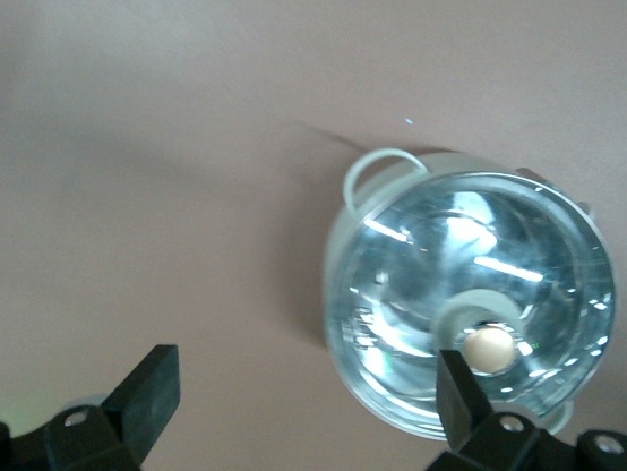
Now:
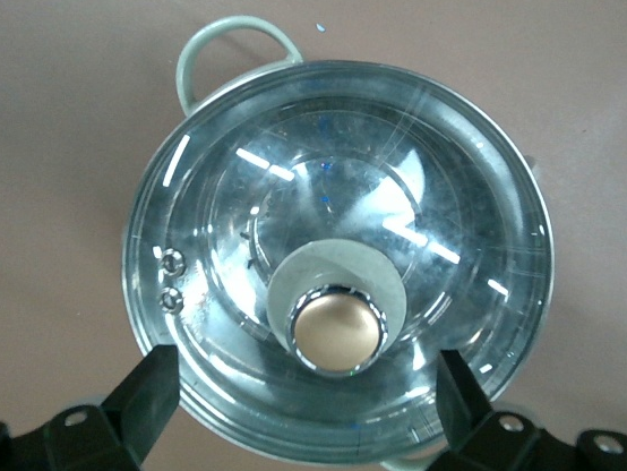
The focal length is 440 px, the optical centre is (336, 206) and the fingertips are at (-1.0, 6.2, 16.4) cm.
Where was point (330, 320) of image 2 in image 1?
[485, 343]
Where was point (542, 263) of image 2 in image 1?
[605, 270]
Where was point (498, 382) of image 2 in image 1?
[584, 371]
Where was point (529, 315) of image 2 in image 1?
[602, 313]
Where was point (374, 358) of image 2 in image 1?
[517, 361]
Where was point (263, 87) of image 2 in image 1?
[405, 194]
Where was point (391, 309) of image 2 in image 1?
[516, 329]
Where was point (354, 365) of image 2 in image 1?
[505, 367]
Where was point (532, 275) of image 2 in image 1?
[600, 282]
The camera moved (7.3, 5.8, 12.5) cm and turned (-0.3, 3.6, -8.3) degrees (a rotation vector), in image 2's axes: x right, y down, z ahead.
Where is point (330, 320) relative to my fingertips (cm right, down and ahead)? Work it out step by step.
Match in image 1: (485, 343)
Lens distortion: small
Without the rotation = (485, 343) rotated by (0.3, -3.6, 8.3) degrees = (434, 356)
Disparity in x = 434 - 330 = 104 px
Pixels from centre = 434 - 336 = 98 px
Depth = (focal length * move right - pixels from centre * move ahead) / disparity = (440 * 7.3 - 98 * 12.5) / 104 = (3212 - 1225) / 104 = 1987 / 104 = 19.1 cm
Right of the camera = (x - centre x) * depth / focal length = (330 - 336) * 19.1 / 440 = -0.3 cm
Down from the camera = (y - centre y) * depth / focal length = (320 - 206) * 19.1 / 440 = 4.9 cm
Offset = (right, down, depth) - fingertips = (-0.3, 4.9, 19.1) - (-1.0, 6.2, 16.4) = (0.7, -1.3, 2.7) cm
Is that point where the fingertips would close? no
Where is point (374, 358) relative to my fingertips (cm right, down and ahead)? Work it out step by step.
Match in image 1: (517, 361)
Lens distortion: small
Without the rotation = (517, 361) rotated by (0.3, -3.6, 8.3) degrees = (462, 377)
Disparity in x = 462 - 374 = 88 px
Pixels from centre = 462 - 336 = 126 px
Depth = (focal length * move right - pixels from centre * move ahead) / disparity = (440 * 7.3 - 126 * 12.5) / 88 = (3212 - 1575) / 88 = 1637 / 88 = 18.6 cm
Right of the camera = (x - centre x) * depth / focal length = (374 - 336) * 18.6 / 440 = 1.6 cm
Down from the camera = (y - centre y) * depth / focal length = (358 - 206) * 18.6 / 440 = 6.4 cm
Offset = (right, down, depth) - fingertips = (1.6, 6.4, 18.6) - (-1.0, 6.2, 16.4) = (2.6, 0.2, 2.2) cm
Is that point where the fingertips would close? no
